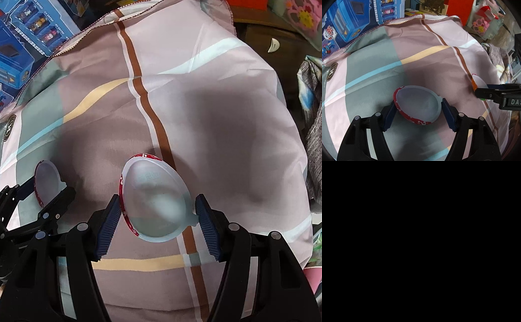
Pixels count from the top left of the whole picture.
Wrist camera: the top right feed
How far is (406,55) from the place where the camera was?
0.172 m

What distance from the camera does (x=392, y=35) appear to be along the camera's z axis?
0.648ft

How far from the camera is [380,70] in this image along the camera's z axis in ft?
0.493

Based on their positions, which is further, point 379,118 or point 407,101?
point 407,101

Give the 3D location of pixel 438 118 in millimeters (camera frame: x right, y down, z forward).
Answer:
(33, 65, 117)

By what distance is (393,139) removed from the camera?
9.2cm

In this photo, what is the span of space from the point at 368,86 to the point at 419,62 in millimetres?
120

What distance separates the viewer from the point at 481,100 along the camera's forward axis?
0.136 metres

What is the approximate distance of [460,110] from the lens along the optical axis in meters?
0.126

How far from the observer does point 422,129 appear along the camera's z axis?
0.106 metres

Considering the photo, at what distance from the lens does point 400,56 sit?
17.1 cm

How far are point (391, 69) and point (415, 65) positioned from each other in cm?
5.3

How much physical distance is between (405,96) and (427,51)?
0.117 m

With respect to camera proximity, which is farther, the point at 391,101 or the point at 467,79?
the point at 467,79

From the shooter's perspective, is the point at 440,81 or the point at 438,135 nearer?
the point at 438,135

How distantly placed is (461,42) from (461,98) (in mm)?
173

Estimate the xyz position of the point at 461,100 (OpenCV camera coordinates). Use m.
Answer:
(0.086, 0.040, 0.135)
